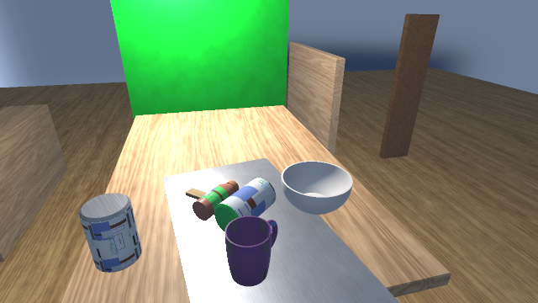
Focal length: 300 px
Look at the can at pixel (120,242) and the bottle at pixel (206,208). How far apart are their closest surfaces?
11.5 centimetres
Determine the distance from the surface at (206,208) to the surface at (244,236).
12.2 centimetres
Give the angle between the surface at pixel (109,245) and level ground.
90°
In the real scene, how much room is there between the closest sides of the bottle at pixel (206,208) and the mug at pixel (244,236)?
11.3 centimetres
